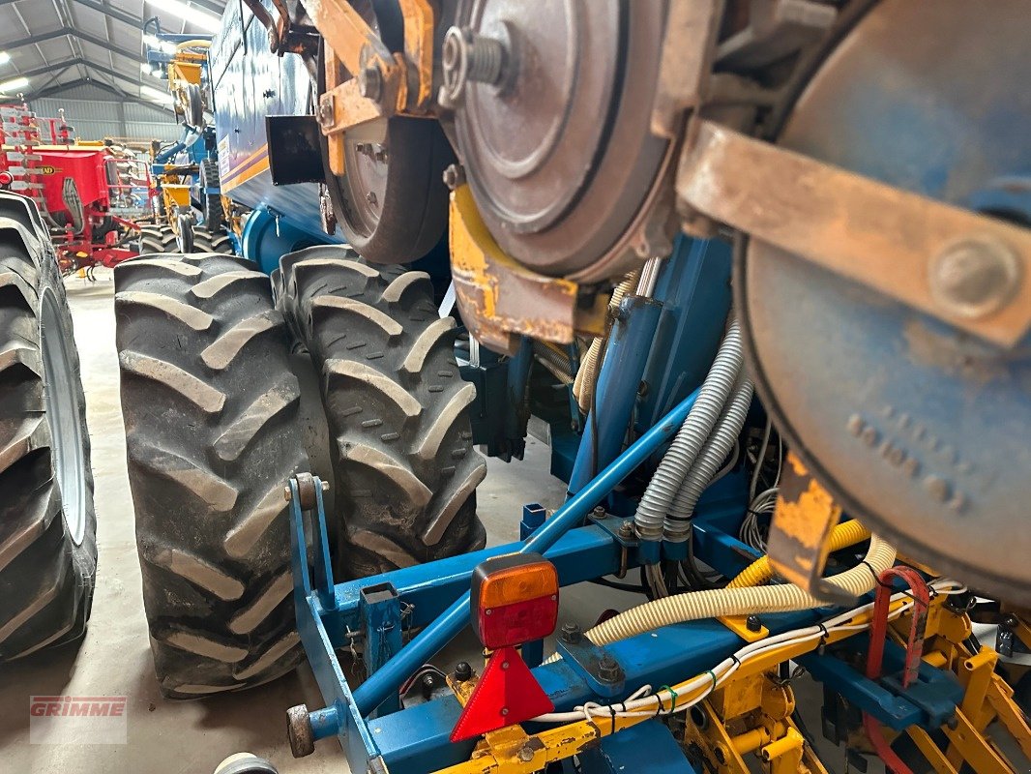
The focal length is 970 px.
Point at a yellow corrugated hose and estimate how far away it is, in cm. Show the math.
Location: (763, 562)
Opposite edges: (727, 585), (865, 527)
Apparent span = sqrt((865 - 727)^2 + (585 - 527)^2) = 150 px
Physical span ≈ 22.8 cm
Depth = focal length * physical span / apparent span = 970 * 22.8 / 150 = 147.4 cm
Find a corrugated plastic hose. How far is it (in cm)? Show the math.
Location: (739, 600)
Opposite edges: (550, 659), (894, 562)
Apparent span = sqrt((894 - 550)^2 + (659 - 562)^2) = 357 px
Physical span ≈ 50.7 cm
Depth = focal length * physical span / apparent span = 970 * 50.7 / 357 = 137.8 cm
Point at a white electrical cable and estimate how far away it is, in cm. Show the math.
Location: (731, 665)
Opposite edges: (536, 721), (959, 584)
Apparent span = sqrt((959 - 536)^2 + (721 - 584)^2) = 445 px
Physical span ≈ 58.9 cm
Depth = focal length * physical span / apparent span = 970 * 58.9 / 445 = 128.4 cm
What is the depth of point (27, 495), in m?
1.536
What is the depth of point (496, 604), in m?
1.124
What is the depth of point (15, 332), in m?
1.568
